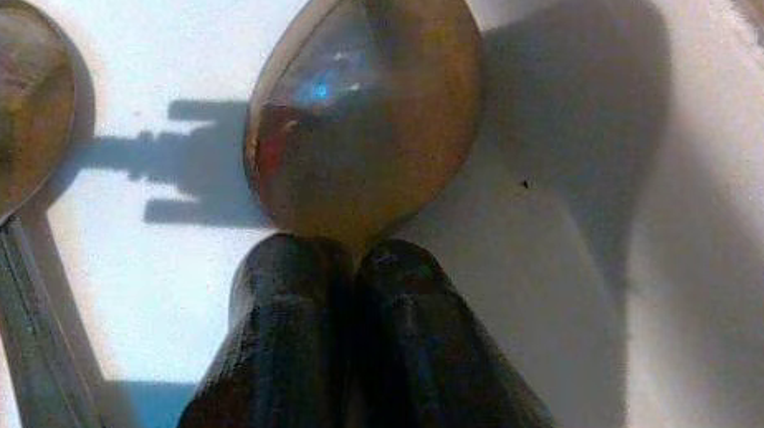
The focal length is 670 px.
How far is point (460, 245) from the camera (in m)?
0.103
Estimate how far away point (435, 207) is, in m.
0.106
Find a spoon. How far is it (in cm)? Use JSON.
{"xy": [361, 128], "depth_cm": 10.3}
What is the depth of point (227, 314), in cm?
10.3
